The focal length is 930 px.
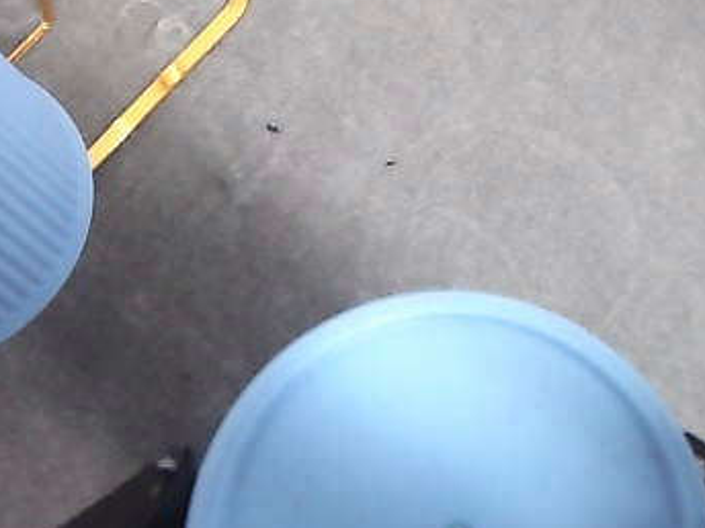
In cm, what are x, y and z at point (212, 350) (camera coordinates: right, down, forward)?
(-4.1, 2.5, 27.7)

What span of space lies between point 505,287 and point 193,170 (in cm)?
10.3

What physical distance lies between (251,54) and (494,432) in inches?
8.77

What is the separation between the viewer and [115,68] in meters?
0.30

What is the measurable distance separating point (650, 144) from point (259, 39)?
133 mm

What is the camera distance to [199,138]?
11.59 inches

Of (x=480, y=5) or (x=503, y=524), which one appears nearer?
(x=503, y=524)

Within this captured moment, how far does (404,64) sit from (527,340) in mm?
211

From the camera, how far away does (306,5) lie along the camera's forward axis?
30.8 centimetres

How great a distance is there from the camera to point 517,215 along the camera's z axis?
0.957 feet

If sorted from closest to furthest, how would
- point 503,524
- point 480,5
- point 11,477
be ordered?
point 503,524 < point 11,477 < point 480,5

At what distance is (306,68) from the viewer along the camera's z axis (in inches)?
11.90

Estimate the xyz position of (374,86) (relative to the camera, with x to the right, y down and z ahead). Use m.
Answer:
(0.007, -0.058, 0.301)

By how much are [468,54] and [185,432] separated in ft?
0.49

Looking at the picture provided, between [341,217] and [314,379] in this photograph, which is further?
[341,217]

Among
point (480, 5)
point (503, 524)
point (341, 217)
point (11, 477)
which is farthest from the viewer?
point (480, 5)

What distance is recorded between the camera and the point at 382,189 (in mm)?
292

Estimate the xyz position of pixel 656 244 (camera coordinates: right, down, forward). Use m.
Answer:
(0.097, -0.006, 0.291)

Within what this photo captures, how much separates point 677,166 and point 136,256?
17.4 centimetres

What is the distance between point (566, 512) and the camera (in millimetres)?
100

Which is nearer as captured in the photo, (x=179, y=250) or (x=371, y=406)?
(x=371, y=406)

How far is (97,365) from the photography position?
0.901 feet

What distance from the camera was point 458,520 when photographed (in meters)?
0.10
